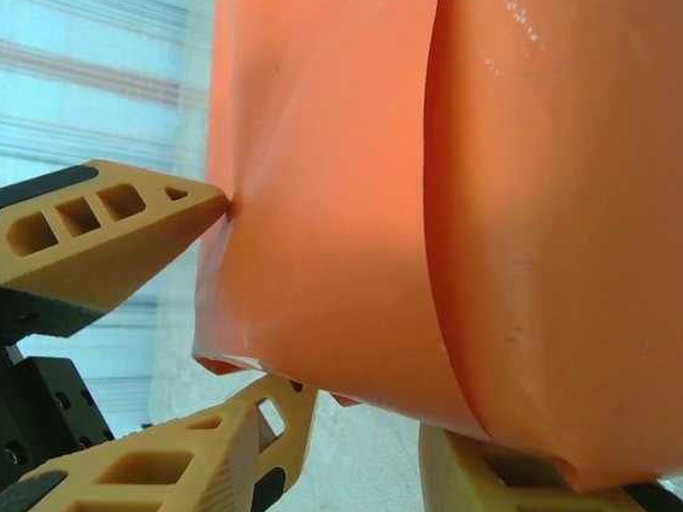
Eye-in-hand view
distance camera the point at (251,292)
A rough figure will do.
Close to 4 in.
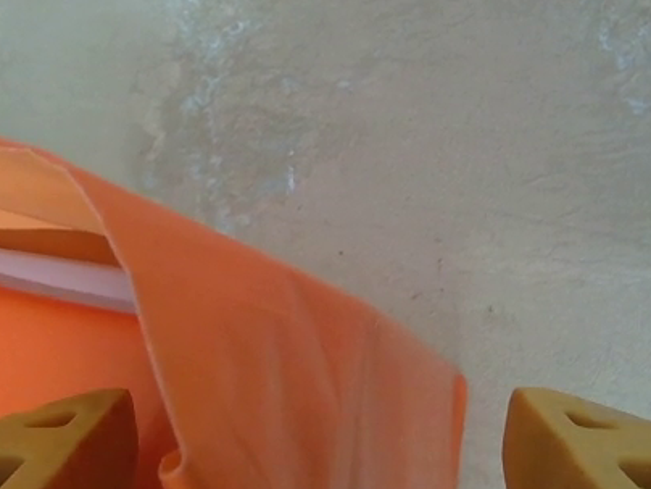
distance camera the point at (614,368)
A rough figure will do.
Close to 9 in.
